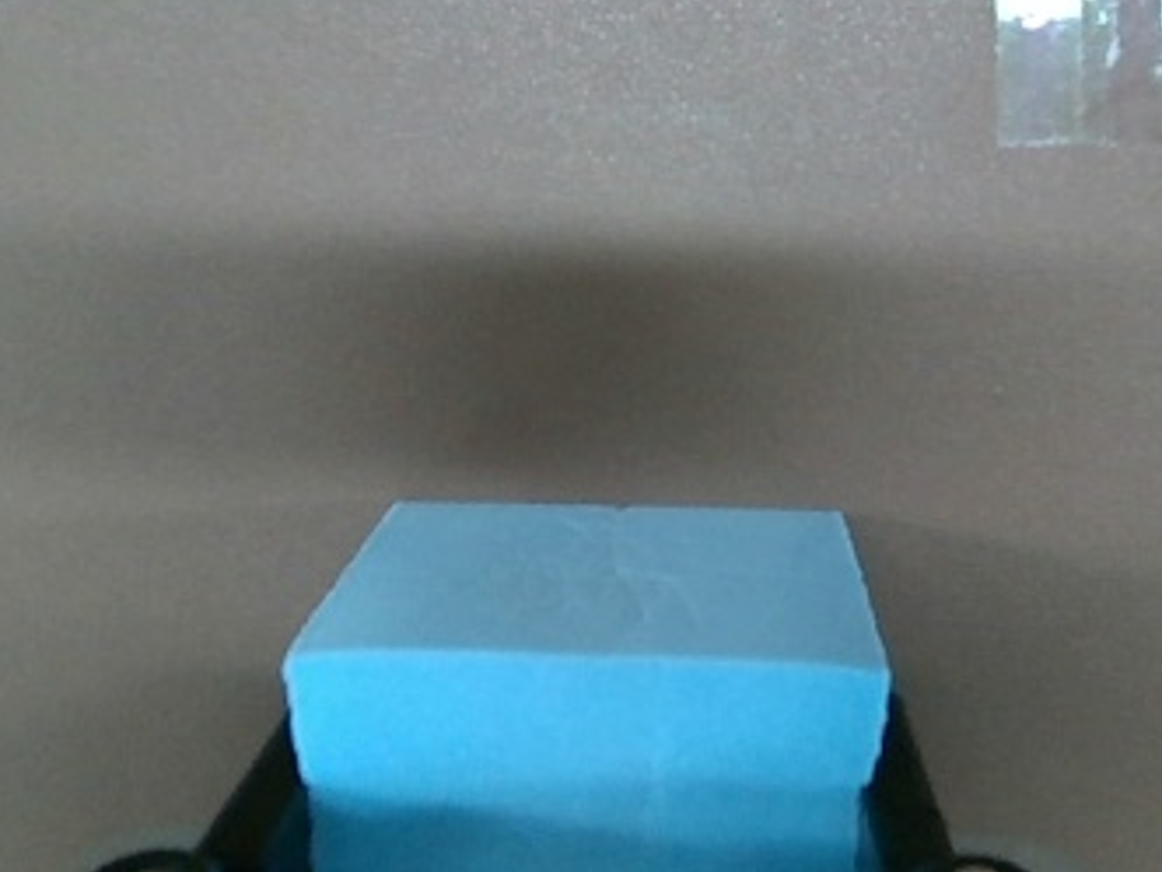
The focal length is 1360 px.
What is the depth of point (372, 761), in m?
0.136
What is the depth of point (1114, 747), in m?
0.195
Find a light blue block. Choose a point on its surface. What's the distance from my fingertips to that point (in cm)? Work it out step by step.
Where the fingertips would meet: pixel (597, 759), depth ≈ 16.4 cm
Light blue block: pixel (589, 723), depth ≈ 13.6 cm
Ahead = object depth - fingertip depth = 13.6 - 16.4 = -2.8 cm
Right of the fingertips ≈ 0.1 cm
Down from the fingertips ≈ -1.5 cm
Total distance = sqrt(ahead^2 + right^2 + down^2) = sqrt((-2.8)^2 + 0.1^2 + (-1.5)^2) = 3.2 cm
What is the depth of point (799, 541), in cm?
17.3
